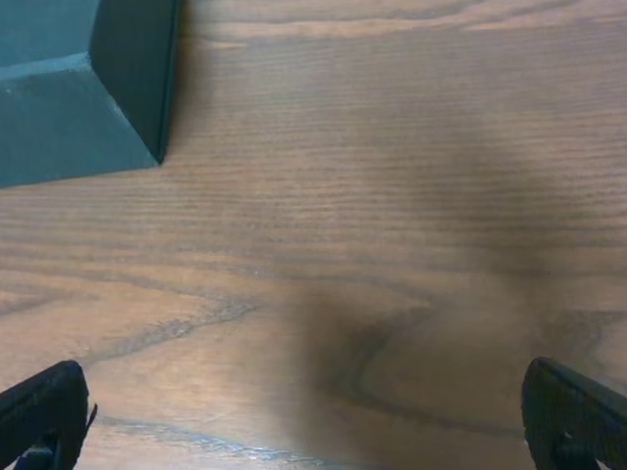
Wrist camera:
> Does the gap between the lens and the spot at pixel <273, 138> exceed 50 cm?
no
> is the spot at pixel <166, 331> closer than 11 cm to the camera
no
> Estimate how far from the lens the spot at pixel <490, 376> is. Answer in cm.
Roughly 19.3 cm from the viewpoint.
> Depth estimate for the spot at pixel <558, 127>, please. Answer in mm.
I'd say 243 mm.
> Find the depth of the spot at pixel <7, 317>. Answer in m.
The spot at pixel <7, 317> sits about 0.229 m away.
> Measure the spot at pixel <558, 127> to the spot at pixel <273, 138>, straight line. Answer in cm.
They're about 15.6 cm apart.
